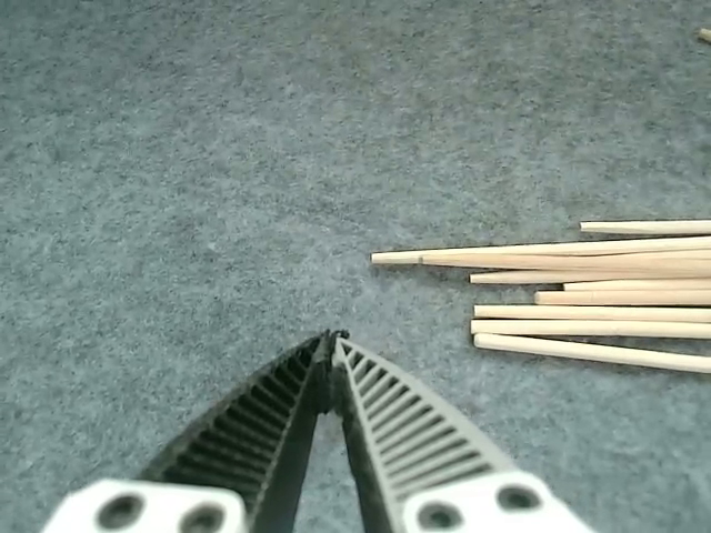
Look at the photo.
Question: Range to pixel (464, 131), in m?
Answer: about 0.252 metres

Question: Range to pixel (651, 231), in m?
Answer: about 0.207 metres

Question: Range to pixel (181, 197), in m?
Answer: about 0.246 metres

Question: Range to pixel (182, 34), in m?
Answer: about 0.313 metres

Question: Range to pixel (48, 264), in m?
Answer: about 0.232 metres

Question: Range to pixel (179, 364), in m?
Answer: about 0.203 metres

